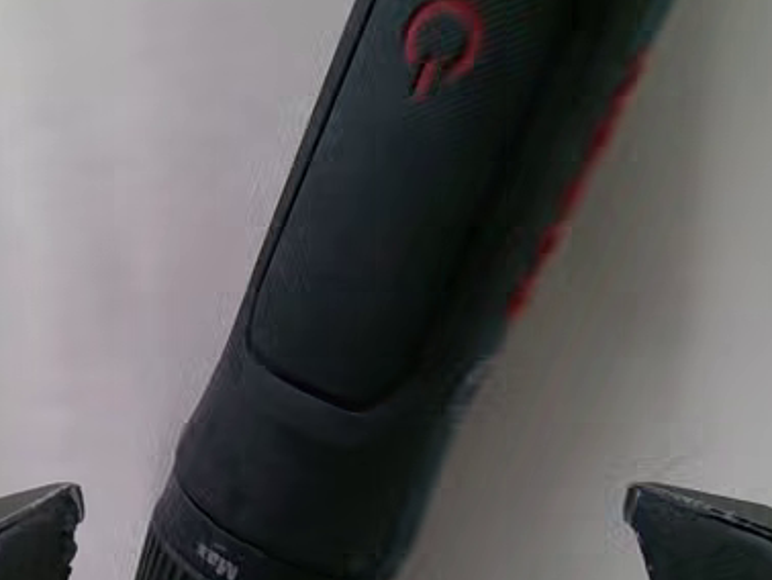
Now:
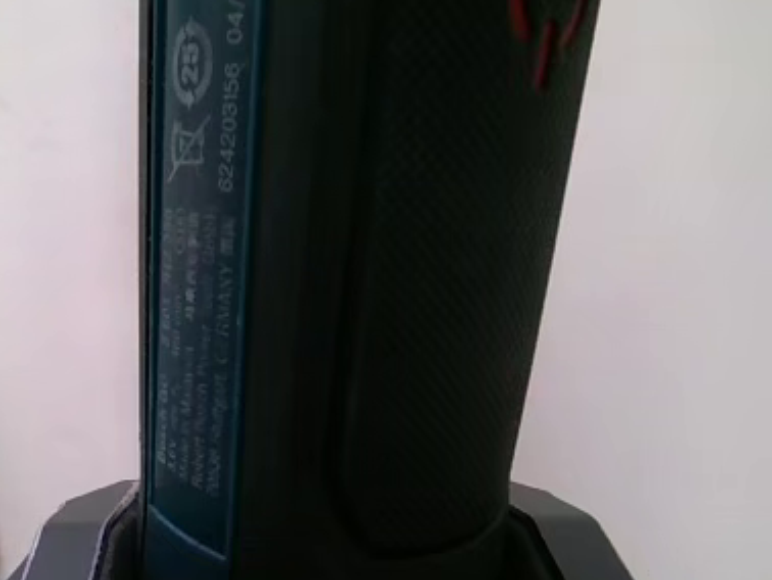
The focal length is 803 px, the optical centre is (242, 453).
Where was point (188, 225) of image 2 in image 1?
moved
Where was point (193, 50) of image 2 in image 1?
moved
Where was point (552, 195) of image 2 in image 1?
on the gripper
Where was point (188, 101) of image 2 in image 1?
moved
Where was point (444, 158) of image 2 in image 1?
on the gripper
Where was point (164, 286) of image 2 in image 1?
on the gripper
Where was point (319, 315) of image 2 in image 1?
moved
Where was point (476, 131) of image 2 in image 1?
on the gripper
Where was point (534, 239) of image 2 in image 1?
on the gripper
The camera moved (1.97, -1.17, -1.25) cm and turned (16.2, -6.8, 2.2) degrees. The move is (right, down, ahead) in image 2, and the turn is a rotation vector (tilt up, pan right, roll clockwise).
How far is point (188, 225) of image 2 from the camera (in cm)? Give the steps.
Same point in image 1: it moved, so can't triangulate
Depth ≈ 6.2 cm
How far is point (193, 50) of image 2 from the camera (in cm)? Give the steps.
Same point in image 1: it moved, so can't triangulate
Depth ≈ 5.8 cm
